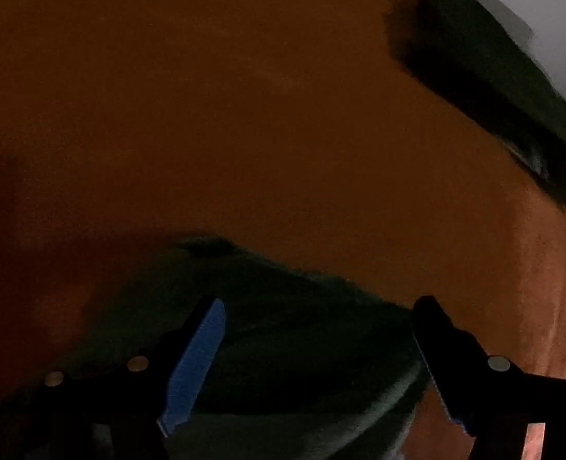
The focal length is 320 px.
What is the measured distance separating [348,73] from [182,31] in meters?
0.22

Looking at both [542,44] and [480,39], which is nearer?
[480,39]

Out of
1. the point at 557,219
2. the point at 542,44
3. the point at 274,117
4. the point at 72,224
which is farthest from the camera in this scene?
the point at 542,44

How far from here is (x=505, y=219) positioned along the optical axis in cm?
40.1

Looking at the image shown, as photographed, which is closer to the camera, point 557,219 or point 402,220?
point 402,220

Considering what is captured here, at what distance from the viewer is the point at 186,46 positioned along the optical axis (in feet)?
1.00

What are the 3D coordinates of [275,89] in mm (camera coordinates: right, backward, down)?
(-10, -326, -153)

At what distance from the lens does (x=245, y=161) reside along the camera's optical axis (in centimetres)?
29.4

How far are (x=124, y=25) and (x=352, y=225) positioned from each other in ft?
1.15

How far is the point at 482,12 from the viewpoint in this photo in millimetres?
410

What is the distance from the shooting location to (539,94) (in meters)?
0.42

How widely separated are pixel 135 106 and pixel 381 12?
1.423 ft

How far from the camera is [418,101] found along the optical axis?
0.40 m

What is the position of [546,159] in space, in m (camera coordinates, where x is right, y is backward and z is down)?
(0.514, -0.457, -0.134)

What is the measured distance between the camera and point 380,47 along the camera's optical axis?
0.40 metres

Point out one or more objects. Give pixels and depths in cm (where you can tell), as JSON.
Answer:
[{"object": "orange bed", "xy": [217, 81], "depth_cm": 30.6}, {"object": "grey fleece garment", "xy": [280, 329]}]

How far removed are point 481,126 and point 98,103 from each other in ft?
1.81

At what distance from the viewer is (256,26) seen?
0.34m
